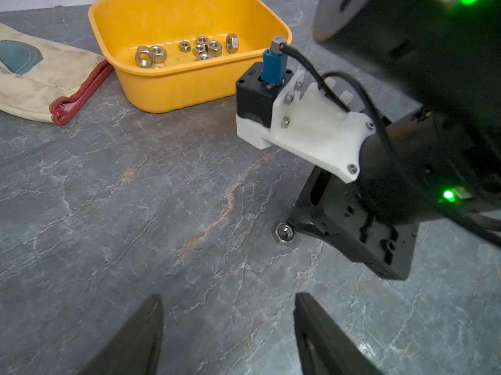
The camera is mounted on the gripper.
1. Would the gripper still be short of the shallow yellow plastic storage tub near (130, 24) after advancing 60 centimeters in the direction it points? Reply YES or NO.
NO
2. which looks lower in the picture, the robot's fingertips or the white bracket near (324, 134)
In the picture, the robot's fingertips appear lower than the white bracket near (324, 134).
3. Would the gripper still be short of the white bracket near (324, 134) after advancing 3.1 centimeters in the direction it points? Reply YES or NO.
YES
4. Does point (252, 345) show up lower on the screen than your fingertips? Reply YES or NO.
YES.
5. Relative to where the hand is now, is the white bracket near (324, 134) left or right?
Right!
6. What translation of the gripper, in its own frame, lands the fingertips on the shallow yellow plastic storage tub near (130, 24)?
The gripper should go 13.8 centimeters left, 14.5 centimeters up and 30.7 centimeters forward.
